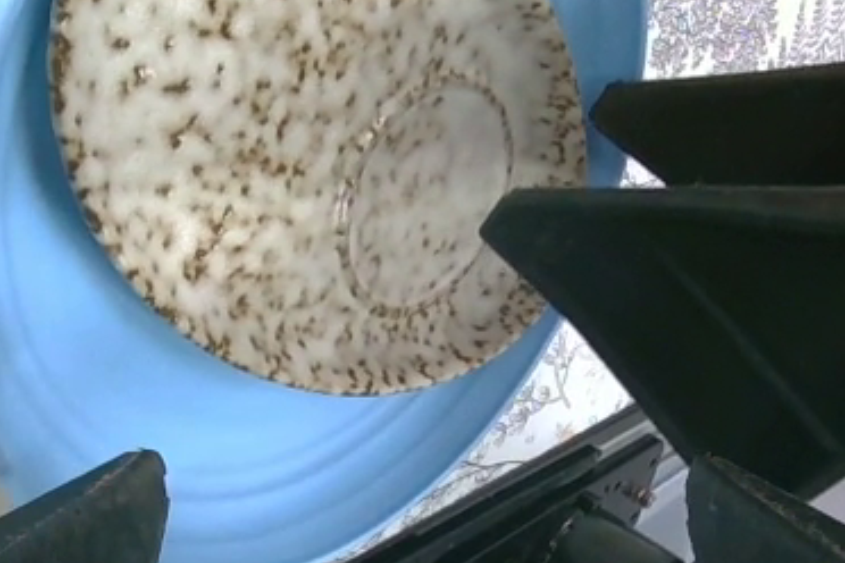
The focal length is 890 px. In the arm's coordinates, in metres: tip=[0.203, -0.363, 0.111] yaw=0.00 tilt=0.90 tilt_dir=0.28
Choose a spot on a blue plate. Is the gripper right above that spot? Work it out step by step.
Blue plate: at (69, 373)
Where the gripper would land: (178, 329)
Error right in the image ≈ -0.021 m
Error up in the image ≈ -0.003 m
Image right, in the arm's axes = (cos(yaw), sin(yaw)) = (cos(0.00), sin(0.00)) = (1.000, 0.000)
Image up, in the arm's axes = (-sin(yaw), cos(yaw)) = (0.000, 1.000)
Move = error right · image right + error up · image up = -0.021 · (1.000, 0.000) + (-0.003) · (0.000, 1.000) = (-0.021, -0.003) m
Target = tip + move = (0.203, -0.363) + (-0.021, -0.003) = (0.182, -0.366) m
Distance to move = √((-0.021)² + (-0.003)²) = 0.021 m
Lined up (within 0.02 m)? 0.021 ≥ 0.02, so no
